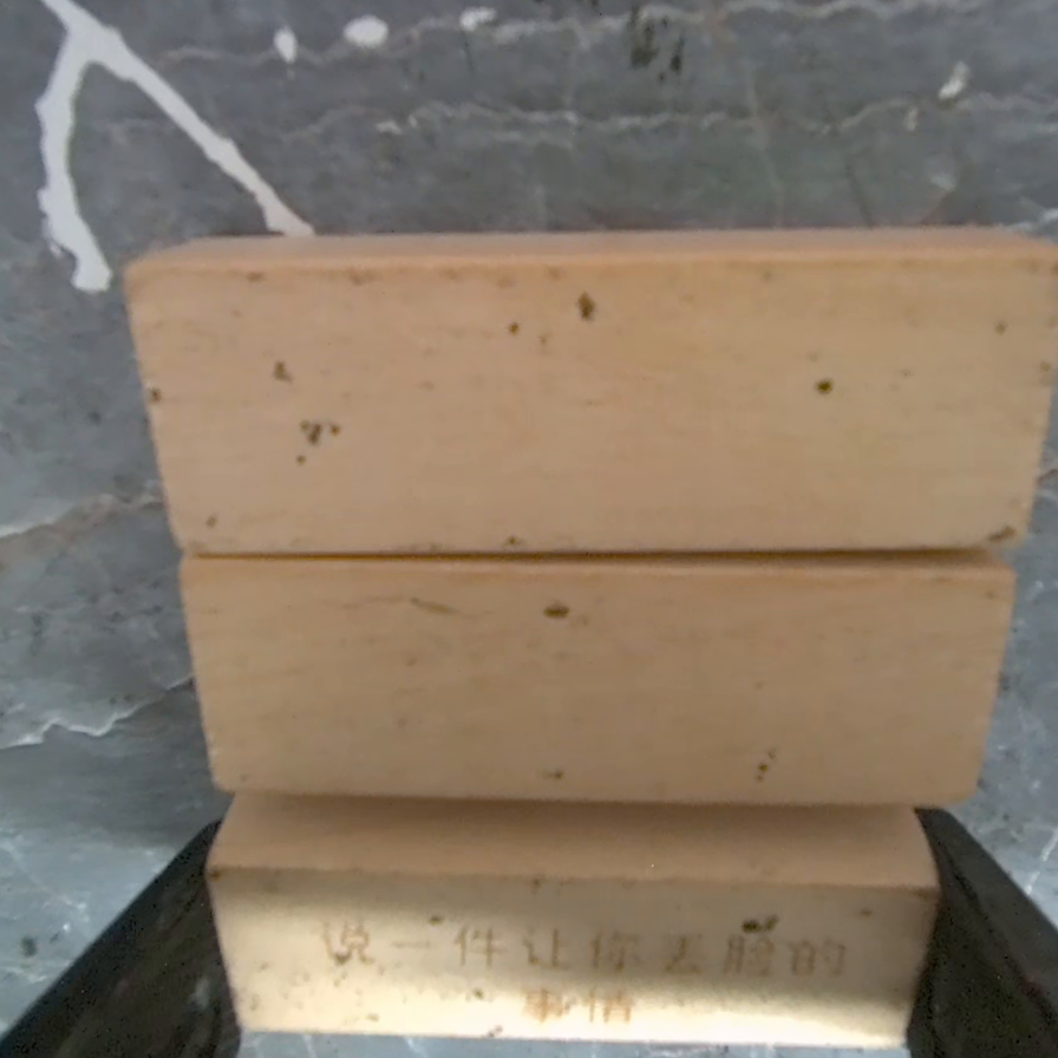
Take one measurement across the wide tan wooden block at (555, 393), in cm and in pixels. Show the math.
Real size ≈ 7.4 cm
Opposite edges: (149, 398), (1052, 387)
Size in the image = √((1052 − 149)² + (398 − 387)²) = 903 px
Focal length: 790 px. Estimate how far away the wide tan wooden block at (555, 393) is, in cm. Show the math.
Depth = focal length × real size ÷ size in the image = 790 × 7.4 ÷ 903 = 6.5 cm
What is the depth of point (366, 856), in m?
0.080
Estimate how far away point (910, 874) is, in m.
0.079
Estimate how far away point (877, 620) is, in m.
0.071
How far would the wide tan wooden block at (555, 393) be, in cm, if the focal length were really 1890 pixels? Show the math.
Depth = focal length × real size ÷ size in the image = 1890 × 7.4 ÷ 903 = 15.5 cm
